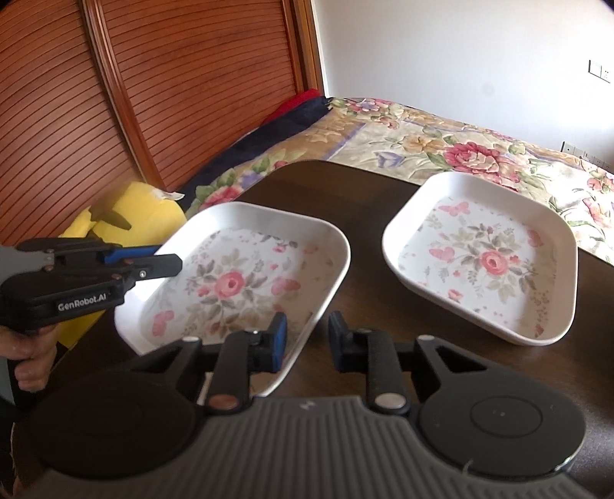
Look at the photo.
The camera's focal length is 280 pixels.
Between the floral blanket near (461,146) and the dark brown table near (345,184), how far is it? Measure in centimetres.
The distance is about 79.6 centimetres.

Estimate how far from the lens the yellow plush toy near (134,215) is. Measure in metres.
0.452 metres or so.

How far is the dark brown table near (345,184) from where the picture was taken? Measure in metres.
That's 0.280 metres.

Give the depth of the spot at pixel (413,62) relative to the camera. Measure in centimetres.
Close to 146.9 centimetres.

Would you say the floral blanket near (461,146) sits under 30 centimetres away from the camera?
No.

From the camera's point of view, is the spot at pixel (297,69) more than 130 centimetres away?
No.

